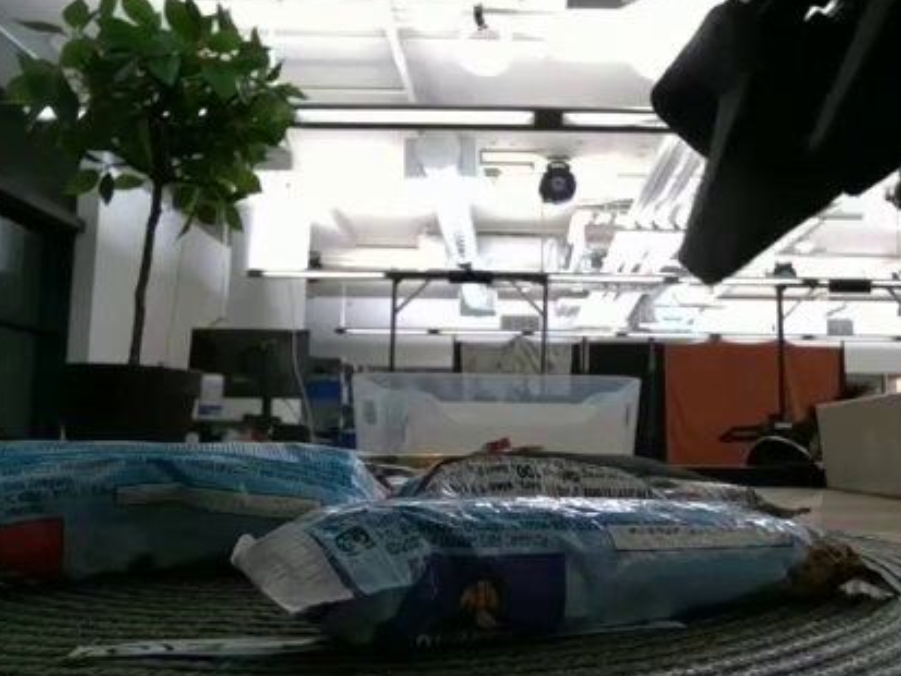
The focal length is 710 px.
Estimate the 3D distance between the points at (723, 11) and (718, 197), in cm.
5.9
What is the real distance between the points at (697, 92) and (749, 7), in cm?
6.2
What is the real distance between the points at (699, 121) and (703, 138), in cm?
0.7
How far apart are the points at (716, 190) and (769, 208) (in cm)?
1.4
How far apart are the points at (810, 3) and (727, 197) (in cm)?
7.1
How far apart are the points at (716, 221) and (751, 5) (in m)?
0.064
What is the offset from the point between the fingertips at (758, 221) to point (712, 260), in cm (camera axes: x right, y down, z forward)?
-0.3, 0.4, 2.0
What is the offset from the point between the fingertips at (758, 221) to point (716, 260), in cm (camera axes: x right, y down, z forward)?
-0.2, 0.4, 2.0
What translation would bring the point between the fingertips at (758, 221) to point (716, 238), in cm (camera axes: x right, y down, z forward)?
-0.2, -0.1, 2.1
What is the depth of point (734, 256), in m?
0.161
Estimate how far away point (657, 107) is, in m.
0.240
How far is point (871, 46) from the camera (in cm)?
11.5
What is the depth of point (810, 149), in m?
0.119
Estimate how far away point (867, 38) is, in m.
0.117
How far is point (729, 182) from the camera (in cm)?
16.5
